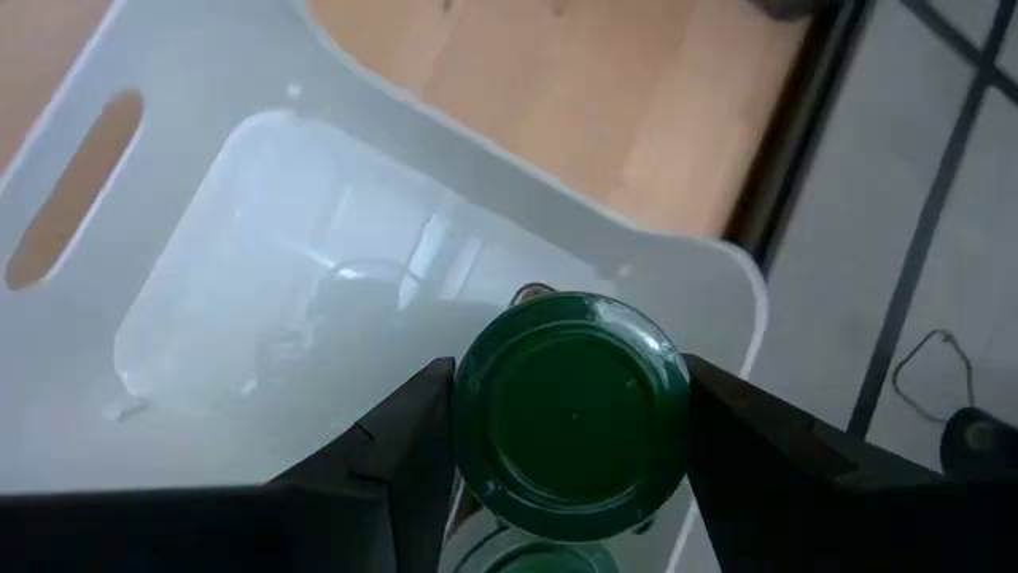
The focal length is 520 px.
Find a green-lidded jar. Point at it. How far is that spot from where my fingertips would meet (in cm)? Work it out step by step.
Where the fingertips would meet: at (564, 376), depth ≈ 10.9 cm
Green-lidded jar: at (570, 389), depth ≈ 9.0 cm
Ahead = object depth - fingertip depth = 9.0 - 10.9 = -1.9 cm
Right of the fingertips ≈ -0.1 cm
Down from the fingertips ≈ -0.1 cm
Total distance = sqrt(ahead^2 + right^2 + down^2) = sqrt((-1.9)^2 + (-0.1)^2 + (-0.1)^2) = 1.9 cm
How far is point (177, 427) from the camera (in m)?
0.188
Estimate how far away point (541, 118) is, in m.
0.233
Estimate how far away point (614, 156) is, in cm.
24.4
